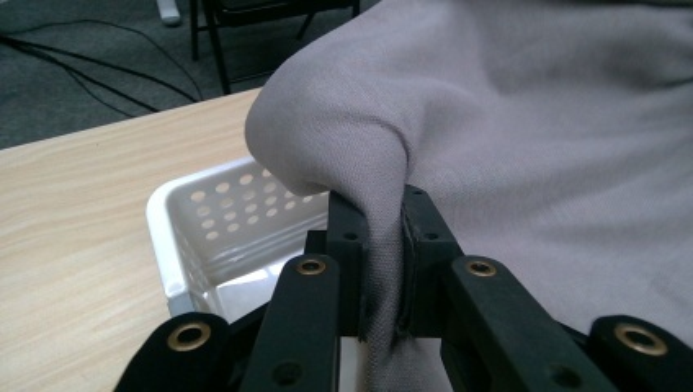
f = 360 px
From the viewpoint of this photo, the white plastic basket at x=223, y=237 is 10.0 in away.
